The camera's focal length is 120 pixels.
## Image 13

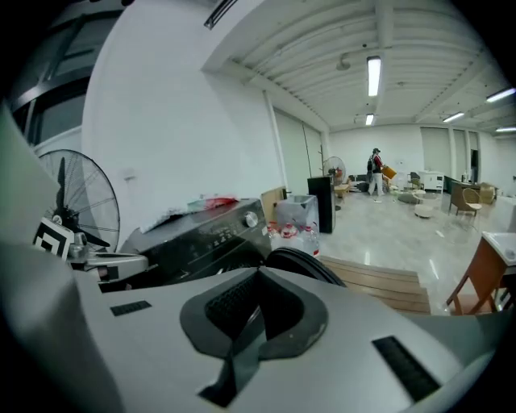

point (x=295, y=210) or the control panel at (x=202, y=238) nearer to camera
control panel at (x=202, y=238)
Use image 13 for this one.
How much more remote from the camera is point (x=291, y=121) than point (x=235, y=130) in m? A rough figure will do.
1.2
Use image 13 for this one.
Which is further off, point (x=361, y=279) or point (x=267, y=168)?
point (x=267, y=168)
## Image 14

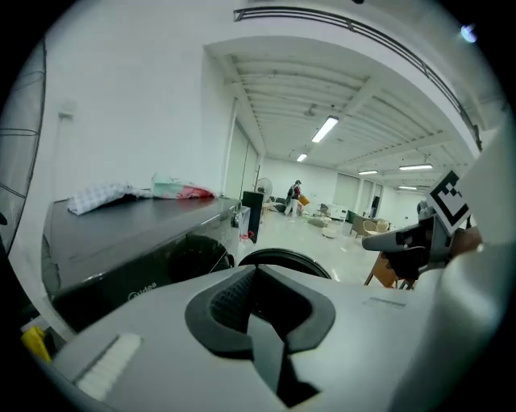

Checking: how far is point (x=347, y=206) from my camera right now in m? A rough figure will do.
5.5
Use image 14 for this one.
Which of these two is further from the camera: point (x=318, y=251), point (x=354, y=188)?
point (x=354, y=188)
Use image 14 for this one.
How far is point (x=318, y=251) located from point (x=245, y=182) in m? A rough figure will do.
2.8
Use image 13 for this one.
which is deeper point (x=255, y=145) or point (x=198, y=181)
point (x=255, y=145)
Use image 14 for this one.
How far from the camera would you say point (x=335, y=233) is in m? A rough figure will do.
3.6
